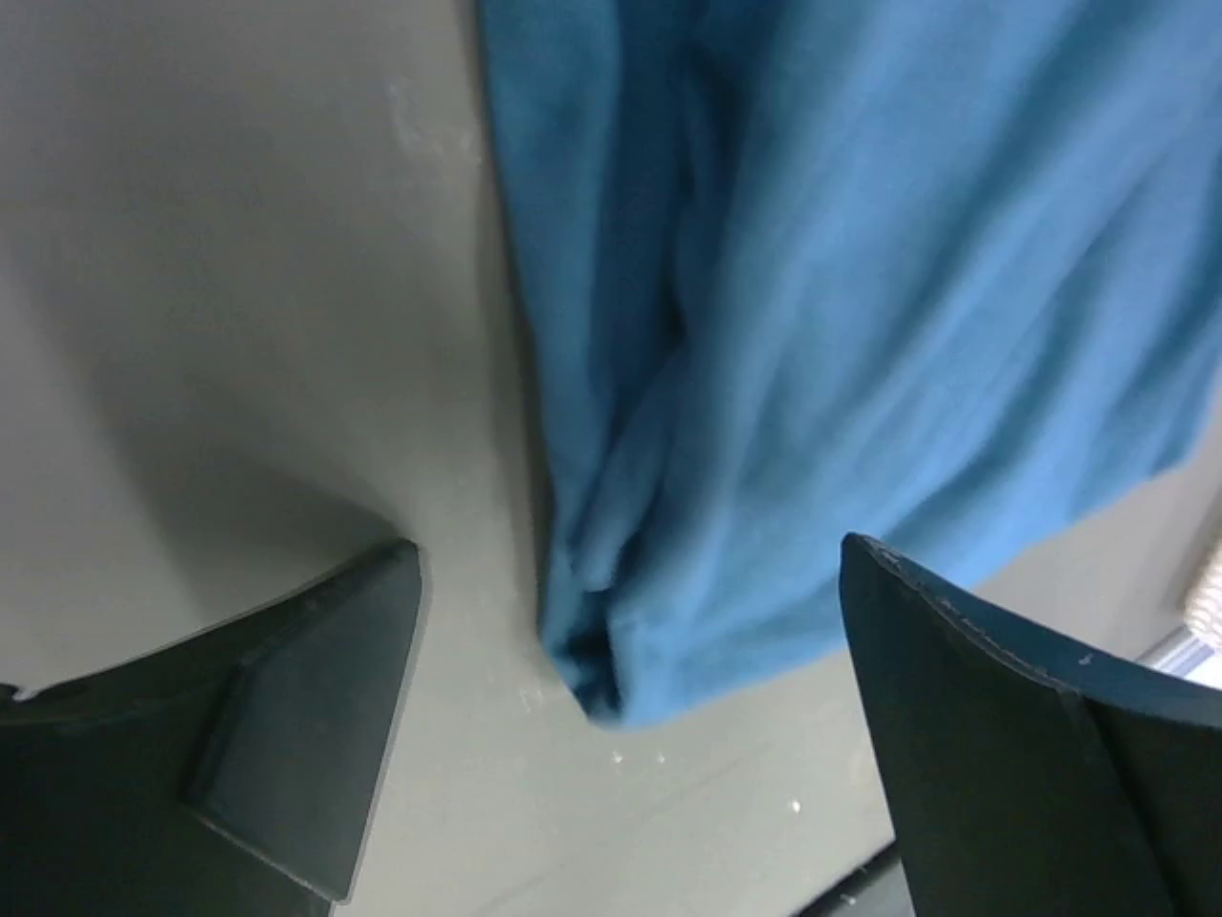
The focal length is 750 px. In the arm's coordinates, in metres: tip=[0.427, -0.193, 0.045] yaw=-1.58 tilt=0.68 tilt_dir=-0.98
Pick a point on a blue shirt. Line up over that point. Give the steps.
Blue shirt: at (860, 287)
Going straight down, the gripper lands at: (612, 543)
Offset right in the picture ≈ 0.041 m
Offset up in the picture ≈ 0.051 m
Picture right, in the arm's axes = (cos(yaw), sin(yaw)) = (cos(-1.58), sin(-1.58)) = (-0.009, -1.000)
Picture up, in the arm's axes = (-sin(yaw), cos(yaw)) = (1.000, -0.009)
Move = offset right * picture right + offset up * picture up = 0.041 * (-0.009, -1.000) + 0.051 * (1.000, -0.009) = (0.051, -0.041) m
Goal = tip + move = (0.427, -0.193) + (0.051, -0.041) = (0.478, -0.234) m
Length of the move = sqrt(0.051^2 + (-0.041)^2) = 0.065 m
Lined up to begin with (within 0.02 m)? 0.065 >= 0.02, so no
